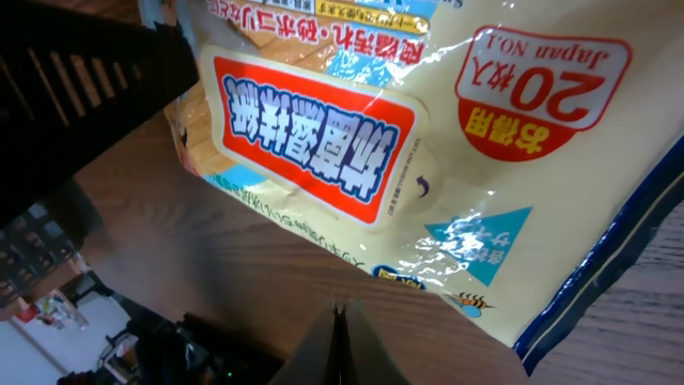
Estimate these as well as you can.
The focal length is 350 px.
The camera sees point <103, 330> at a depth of 285 centimetres.
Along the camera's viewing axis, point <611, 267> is 10 centimetres out.
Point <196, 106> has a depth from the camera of 16 centimetres.
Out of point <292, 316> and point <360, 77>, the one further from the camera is point <292, 316>.
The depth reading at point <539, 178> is 9 centimetres.
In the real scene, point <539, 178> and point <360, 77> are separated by 6 centimetres, point to point.
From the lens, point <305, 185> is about 14 centimetres away.
